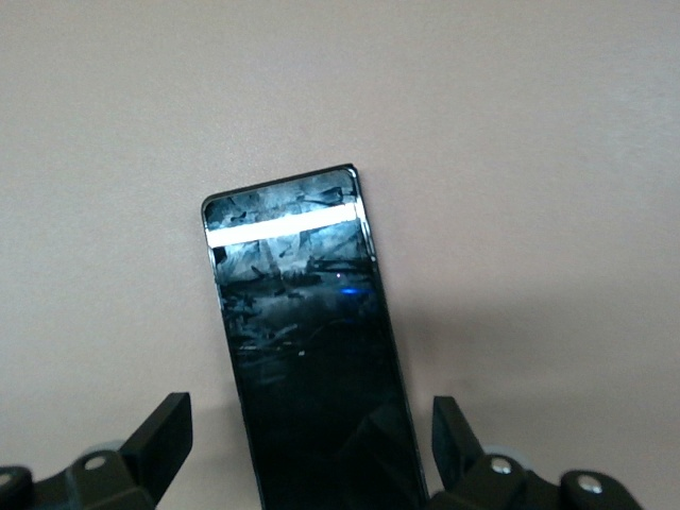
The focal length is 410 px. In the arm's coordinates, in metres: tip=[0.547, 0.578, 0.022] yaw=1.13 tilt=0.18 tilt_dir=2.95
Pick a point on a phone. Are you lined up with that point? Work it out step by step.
Phone: at (308, 340)
Where the gripper would land: (317, 399)
Error right in the picture ≈ -0.004 m
Error up in the picture ≈ 0.025 m
Picture right, in the arm's axes = (cos(yaw), sin(yaw)) = (cos(1.13), sin(1.13)) = (0.427, 0.904)
Picture up, in the arm's axes = (-sin(yaw), cos(yaw)) = (-0.904, 0.427)
Move = error right × picture right + error up × picture up = -0.004 × (0.427, 0.904) + 0.025 × (-0.904, 0.427) = (-0.024, 0.007) m
Target = tip + move = (0.547, 0.578) + (-0.024, 0.007) = (0.523, 0.585) m
Length of the move = √((-0.024)² + 0.007²) = 0.025 m
Lined up (within 0.02 m)? 0.025 ≥ 0.02, so no
